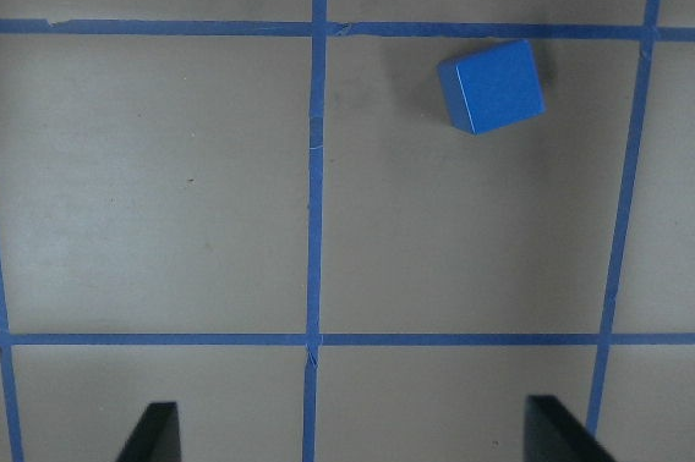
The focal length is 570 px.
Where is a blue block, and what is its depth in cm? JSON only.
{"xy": [492, 91], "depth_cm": 36.5}
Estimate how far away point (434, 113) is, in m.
0.419
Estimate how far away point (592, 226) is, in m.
0.442
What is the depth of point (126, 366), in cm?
46.1
